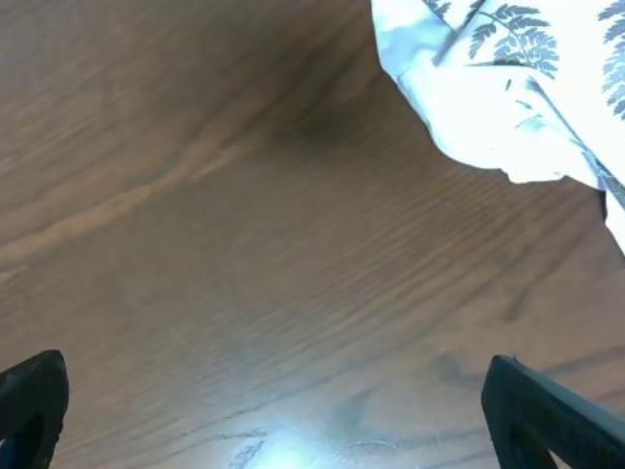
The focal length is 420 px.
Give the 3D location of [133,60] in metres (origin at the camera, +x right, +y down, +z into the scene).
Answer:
(-0.138, -0.134, 0.312)

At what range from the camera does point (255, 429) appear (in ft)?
0.91

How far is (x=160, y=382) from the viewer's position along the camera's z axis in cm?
28.5

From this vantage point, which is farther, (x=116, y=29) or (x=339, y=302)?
(x=116, y=29)

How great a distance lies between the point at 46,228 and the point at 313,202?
0.20m

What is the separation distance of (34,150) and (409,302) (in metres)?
0.30

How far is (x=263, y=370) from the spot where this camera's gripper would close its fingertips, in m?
0.20

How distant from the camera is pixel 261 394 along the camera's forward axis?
281mm

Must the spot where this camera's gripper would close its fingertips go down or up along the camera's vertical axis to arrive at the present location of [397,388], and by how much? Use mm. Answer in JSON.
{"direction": "down", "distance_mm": 65}

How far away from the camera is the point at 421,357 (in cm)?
27.8

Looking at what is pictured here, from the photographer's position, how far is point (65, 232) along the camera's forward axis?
300 mm

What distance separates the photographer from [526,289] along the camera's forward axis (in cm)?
27.9

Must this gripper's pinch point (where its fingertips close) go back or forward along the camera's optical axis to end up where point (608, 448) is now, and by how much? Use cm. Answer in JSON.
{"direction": "back", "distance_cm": 2.9}

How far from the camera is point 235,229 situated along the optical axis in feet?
0.96

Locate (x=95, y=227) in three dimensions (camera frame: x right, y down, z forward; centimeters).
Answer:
(-16.0, -0.5, 29.9)

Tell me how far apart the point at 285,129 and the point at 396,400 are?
19.6cm

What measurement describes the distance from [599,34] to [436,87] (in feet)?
0.28

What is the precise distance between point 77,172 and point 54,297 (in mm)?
95

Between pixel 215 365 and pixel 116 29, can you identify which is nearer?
pixel 215 365

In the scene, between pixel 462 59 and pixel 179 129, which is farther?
pixel 179 129

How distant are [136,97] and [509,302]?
299 millimetres

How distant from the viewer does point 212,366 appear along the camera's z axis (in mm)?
284

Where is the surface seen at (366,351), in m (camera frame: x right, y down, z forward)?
(0.035, 0.076, 0.280)

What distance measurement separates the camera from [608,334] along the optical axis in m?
0.27

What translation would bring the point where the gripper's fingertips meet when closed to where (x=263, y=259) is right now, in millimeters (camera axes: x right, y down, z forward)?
(-25, -17, 196)
